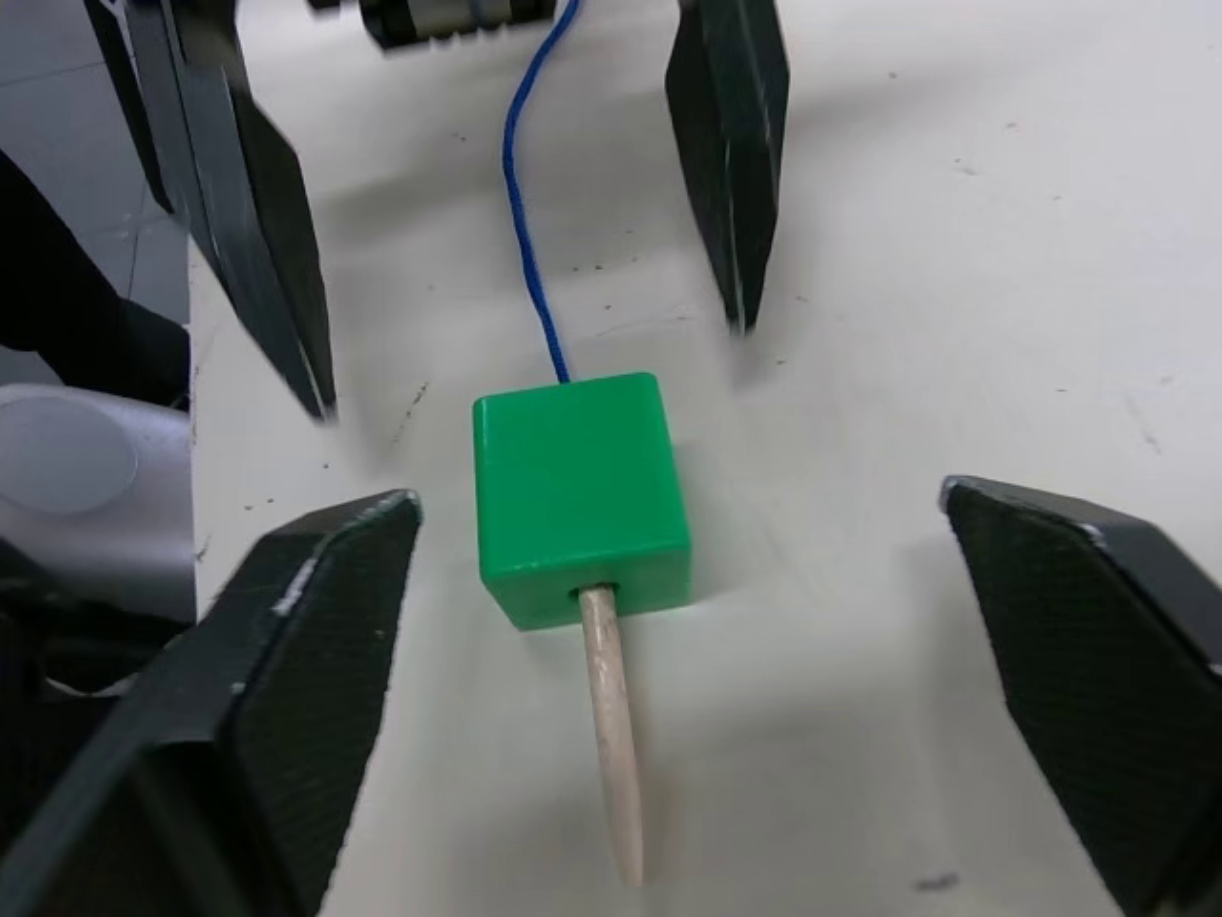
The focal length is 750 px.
Question: check: width of the green block < 0.057 metres?
a: No
b: Yes
Answer: b

